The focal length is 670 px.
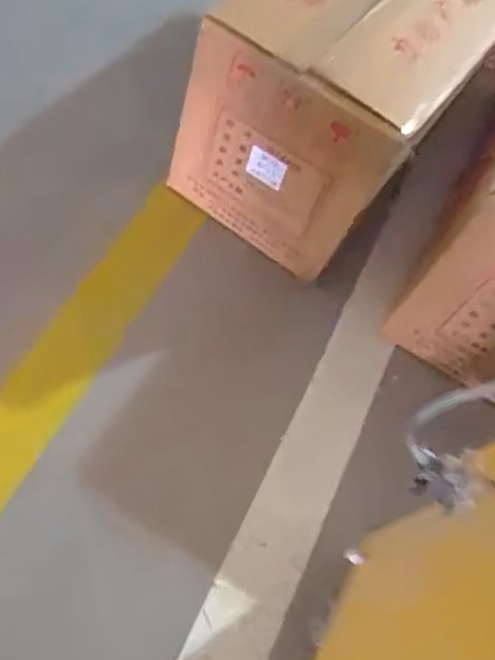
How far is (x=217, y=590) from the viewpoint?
49.13 inches

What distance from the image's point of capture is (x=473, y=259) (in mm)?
1224

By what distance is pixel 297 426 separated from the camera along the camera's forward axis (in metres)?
1.39

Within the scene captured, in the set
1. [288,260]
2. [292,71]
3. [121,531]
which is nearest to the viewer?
[292,71]

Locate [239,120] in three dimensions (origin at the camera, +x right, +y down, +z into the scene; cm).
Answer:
(-1.6, -41.4, 129.0)

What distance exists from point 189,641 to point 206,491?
426 mm

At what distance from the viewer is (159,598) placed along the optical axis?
1259mm

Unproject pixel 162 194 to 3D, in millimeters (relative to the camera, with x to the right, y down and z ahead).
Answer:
(-198, -318, 1536)

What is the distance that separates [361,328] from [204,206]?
443mm

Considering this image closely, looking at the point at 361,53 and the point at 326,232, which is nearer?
the point at 361,53

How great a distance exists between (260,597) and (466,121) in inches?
52.85

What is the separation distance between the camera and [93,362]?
1.46 metres

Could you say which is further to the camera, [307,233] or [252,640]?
[307,233]

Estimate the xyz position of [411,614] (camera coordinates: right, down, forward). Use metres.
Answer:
(0.234, 0.404, 1.046)

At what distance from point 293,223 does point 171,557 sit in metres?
0.70

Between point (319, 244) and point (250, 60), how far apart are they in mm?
441

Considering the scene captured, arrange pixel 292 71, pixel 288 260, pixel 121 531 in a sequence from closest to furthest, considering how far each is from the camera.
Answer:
pixel 292 71
pixel 121 531
pixel 288 260

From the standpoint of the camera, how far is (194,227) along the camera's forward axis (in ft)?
4.97

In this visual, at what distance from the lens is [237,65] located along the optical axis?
1189 millimetres

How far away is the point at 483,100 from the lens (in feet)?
6.00

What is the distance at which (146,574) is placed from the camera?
4.210 feet

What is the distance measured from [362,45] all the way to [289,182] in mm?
307

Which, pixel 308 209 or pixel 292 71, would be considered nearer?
pixel 292 71
